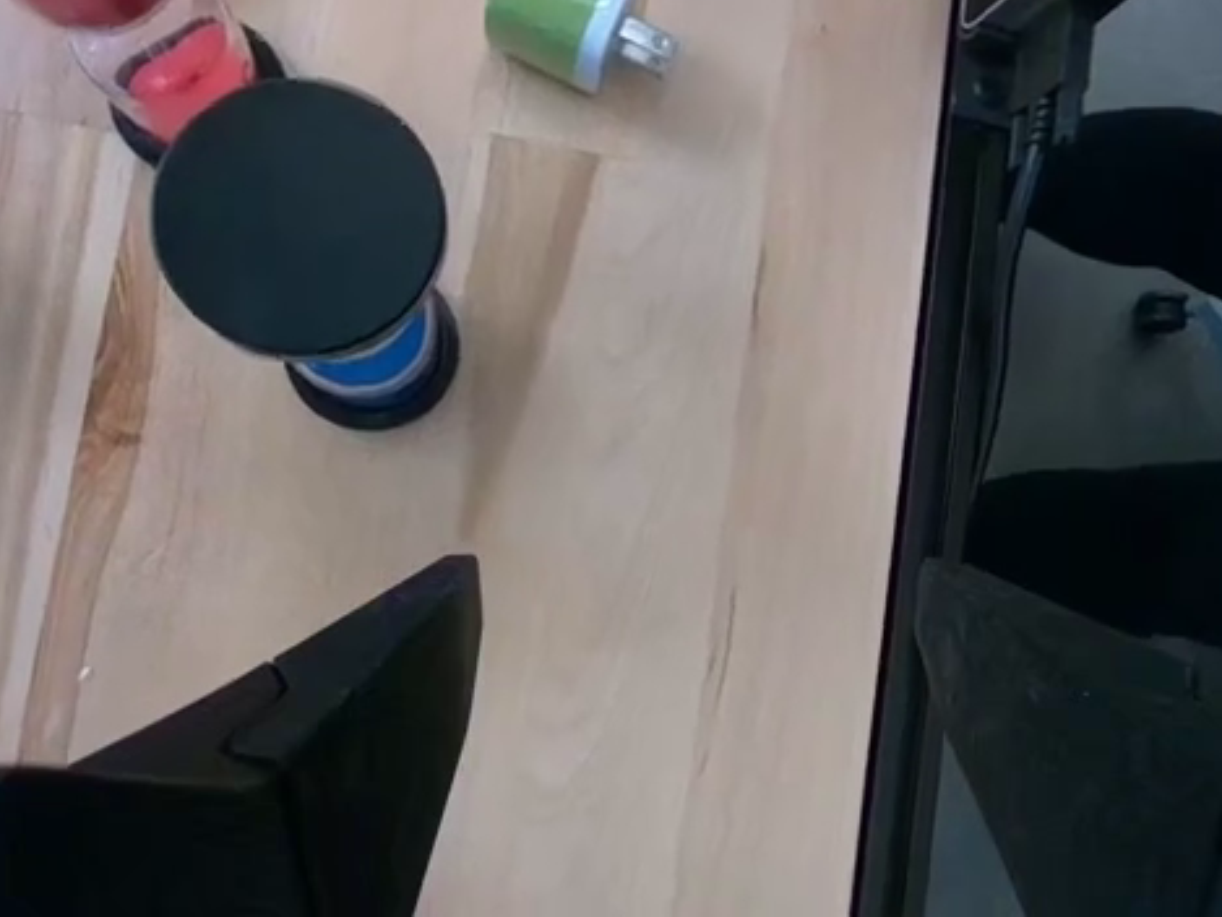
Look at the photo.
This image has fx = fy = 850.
To fit around the black disc at x=300, y=204, the fingers should spread 4.5 centimeters.
For the black disc at x=300, y=204 versus the green charger at x=561, y=22, the deeper object is the green charger.
